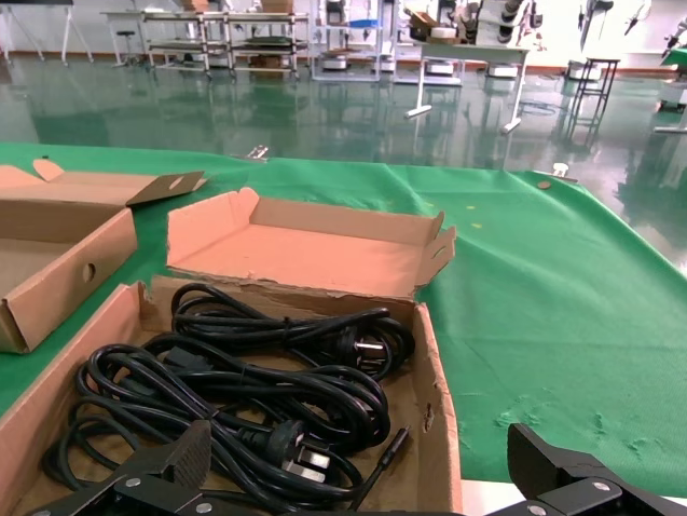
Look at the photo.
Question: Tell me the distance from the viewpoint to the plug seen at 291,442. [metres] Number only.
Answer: 0.25

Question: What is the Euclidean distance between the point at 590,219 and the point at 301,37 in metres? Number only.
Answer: 4.61

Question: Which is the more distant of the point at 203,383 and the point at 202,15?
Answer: point at 202,15

